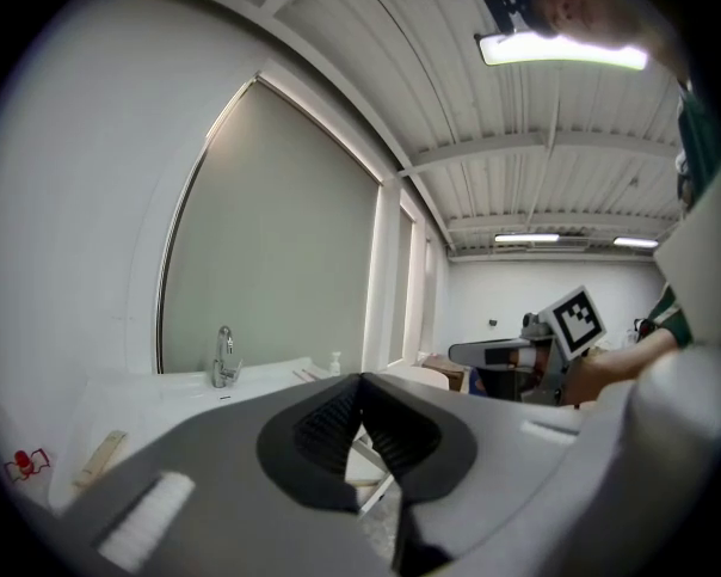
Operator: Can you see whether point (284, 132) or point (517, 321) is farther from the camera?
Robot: Point (517, 321).
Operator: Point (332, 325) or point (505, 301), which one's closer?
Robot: Point (332, 325).
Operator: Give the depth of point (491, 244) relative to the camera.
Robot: Approximately 3.79 m.
